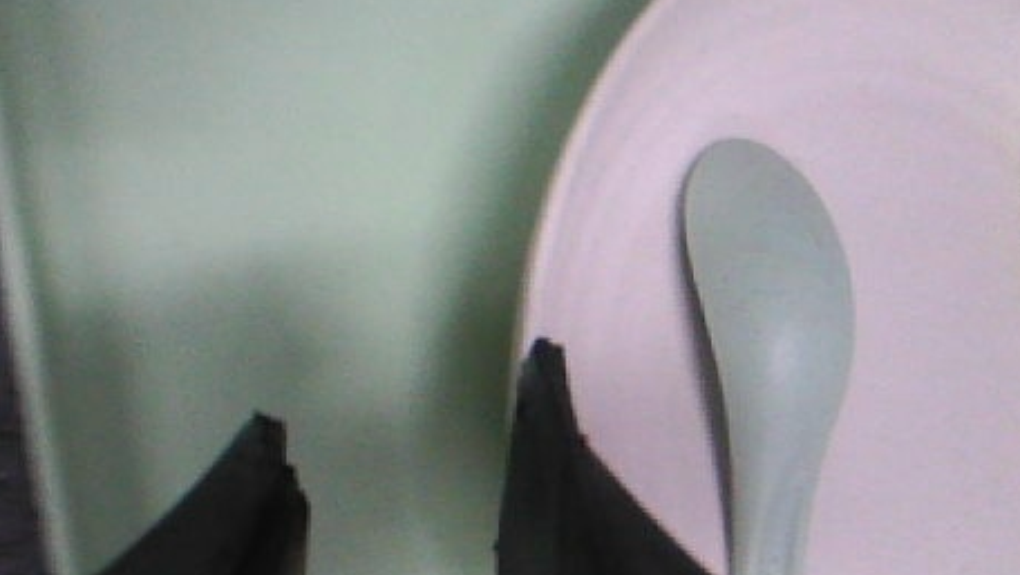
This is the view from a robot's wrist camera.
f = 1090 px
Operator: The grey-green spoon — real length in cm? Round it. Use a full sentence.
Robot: At its longest, the grey-green spoon measures roughly 8cm.
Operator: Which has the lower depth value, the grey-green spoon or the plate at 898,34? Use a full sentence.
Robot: Of the grey-green spoon and the plate at 898,34, the one in front from the camera's view is the grey-green spoon.
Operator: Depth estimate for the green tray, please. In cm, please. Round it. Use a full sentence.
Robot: The estimated depth of the green tray from the camera is 19cm.
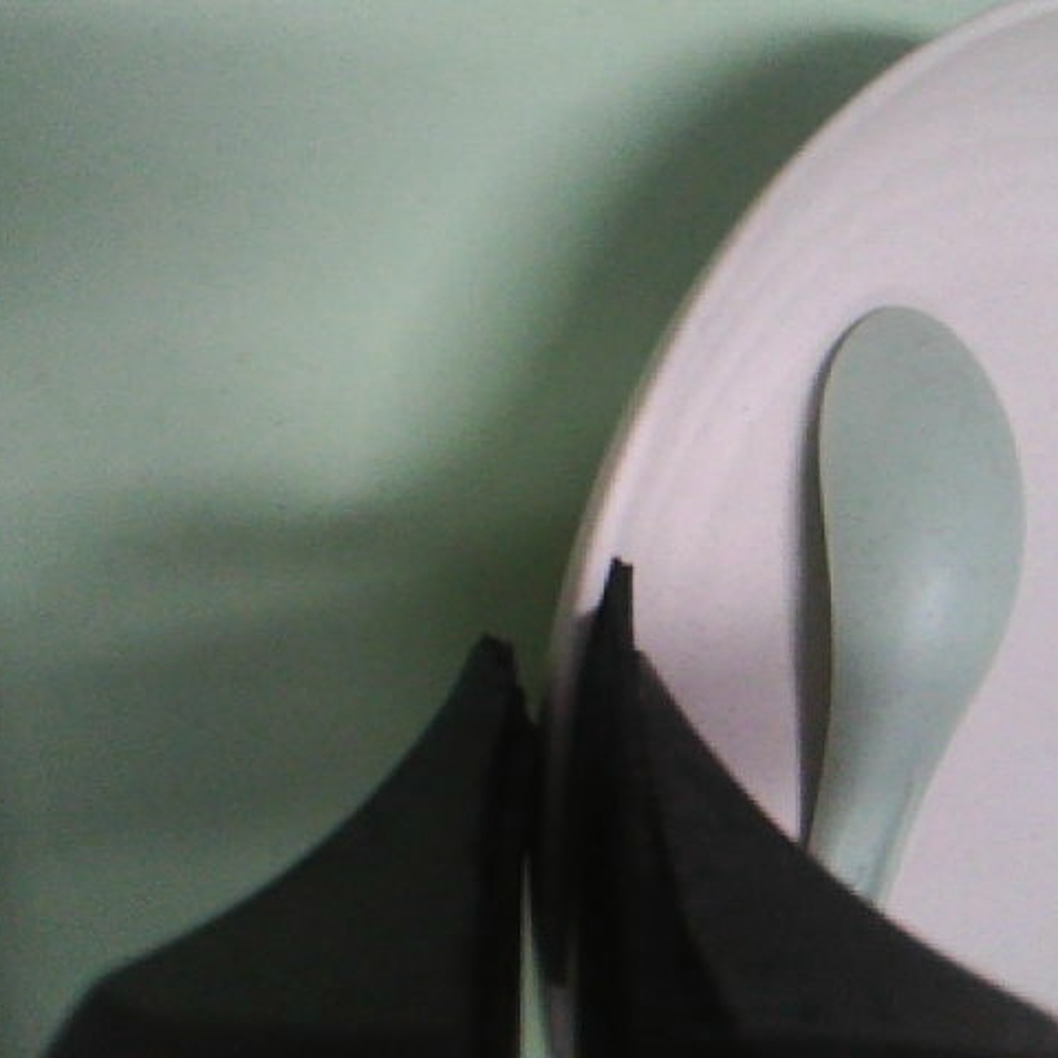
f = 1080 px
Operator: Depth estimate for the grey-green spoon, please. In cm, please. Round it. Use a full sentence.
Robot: The estimated depth of the grey-green spoon from the camera is 17cm.
